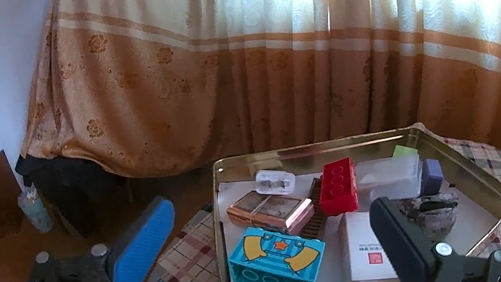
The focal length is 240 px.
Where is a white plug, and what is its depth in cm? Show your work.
Location: (276, 181)
Edges: (254, 182), (295, 183)
Apparent size = √((295 − 254)² + (183 − 182)²) = 41 px
True size ≈ 3.9 cm
Distance = focal length × true size / apparent size = 240 × 3.9 / 41 = 22.8 cm
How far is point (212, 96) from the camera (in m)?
1.185
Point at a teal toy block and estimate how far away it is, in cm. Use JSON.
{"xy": [276, 264], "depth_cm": 14.3}
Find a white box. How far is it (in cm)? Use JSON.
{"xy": [367, 254], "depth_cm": 14.8}
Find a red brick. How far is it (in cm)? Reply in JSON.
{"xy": [339, 186], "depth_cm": 20.8}
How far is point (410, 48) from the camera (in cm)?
50.8
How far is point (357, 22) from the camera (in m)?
0.573
